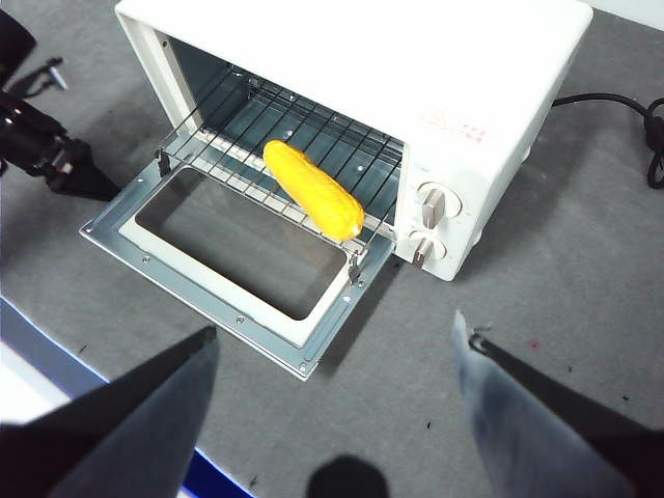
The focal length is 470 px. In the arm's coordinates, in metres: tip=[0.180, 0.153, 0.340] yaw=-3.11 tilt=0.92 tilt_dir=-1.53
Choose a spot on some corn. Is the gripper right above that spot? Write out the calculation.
Corn: pixel (312, 189)
Going straight down, the gripper lands at: (336, 471)
Gap right in the picture: about -0.025 m
Gap up in the picture: about 0.220 m
Picture right, in the arm's axes = (cos(yaw), sin(yaw)) = (cos(-3.11), sin(-3.11)) = (-1.000, -0.032)
Picture up, in the arm's axes = (-sin(yaw), cos(yaw)) = (0.032, -1.000)
Move = gap right * picture right + gap up * picture up = -0.025 * (-1.000, -0.032) + 0.220 * (0.032, -1.000) = (0.032, -0.219) m
Target = tip + move = (0.180, 0.153) + (0.032, -0.219) = (0.212, -0.066) m
Length of the move = sqrt(0.032^2 + (-0.219)^2) = 0.221 m
Lined up (within 0.02 m)? 0.221 >= 0.02, so no
